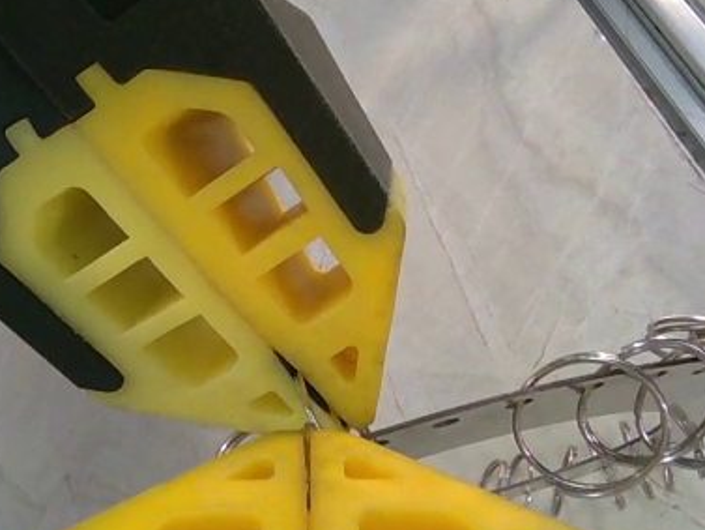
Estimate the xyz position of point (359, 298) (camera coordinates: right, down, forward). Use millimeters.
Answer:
(1, 4, 98)

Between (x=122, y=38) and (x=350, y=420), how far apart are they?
62 millimetres

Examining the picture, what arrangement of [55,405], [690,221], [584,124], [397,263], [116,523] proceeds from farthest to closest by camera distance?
1. [55,405]
2. [584,124]
3. [690,221]
4. [397,263]
5. [116,523]

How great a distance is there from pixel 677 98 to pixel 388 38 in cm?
12.4

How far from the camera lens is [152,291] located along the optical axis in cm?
9.7

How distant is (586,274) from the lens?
26.5 centimetres

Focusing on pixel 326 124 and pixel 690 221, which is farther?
pixel 690 221

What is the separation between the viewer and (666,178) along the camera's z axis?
0.265 meters

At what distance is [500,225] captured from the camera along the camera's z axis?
11.10 inches

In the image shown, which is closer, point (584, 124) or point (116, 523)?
point (116, 523)

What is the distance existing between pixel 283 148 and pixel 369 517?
4.1 centimetres

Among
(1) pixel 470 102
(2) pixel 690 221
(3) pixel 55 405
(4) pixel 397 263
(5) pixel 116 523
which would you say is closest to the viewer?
(5) pixel 116 523

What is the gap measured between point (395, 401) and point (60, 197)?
204mm

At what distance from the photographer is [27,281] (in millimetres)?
89

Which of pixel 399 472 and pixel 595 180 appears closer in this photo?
pixel 399 472

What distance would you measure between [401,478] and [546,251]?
205mm

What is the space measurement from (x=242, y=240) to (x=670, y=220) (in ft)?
0.689

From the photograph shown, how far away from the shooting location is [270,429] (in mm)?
108

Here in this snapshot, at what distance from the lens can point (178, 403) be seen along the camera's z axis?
103mm

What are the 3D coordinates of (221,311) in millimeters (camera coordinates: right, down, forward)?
(-17, 6, 96)

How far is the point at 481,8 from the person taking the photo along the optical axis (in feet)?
1.034

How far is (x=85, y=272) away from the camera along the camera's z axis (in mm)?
90

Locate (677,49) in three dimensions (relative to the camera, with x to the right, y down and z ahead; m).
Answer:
(0.123, -0.082, 0.280)
